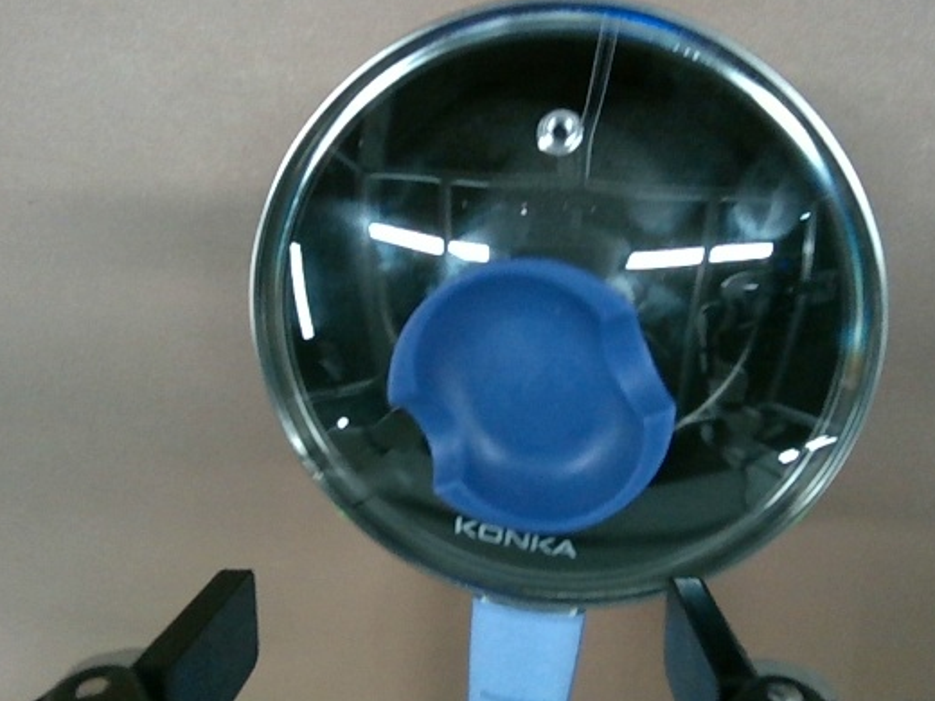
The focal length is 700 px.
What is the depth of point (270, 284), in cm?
19.8
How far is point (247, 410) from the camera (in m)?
0.307
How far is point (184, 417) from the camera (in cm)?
31.3
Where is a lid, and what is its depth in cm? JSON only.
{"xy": [597, 139], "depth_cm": 16.5}
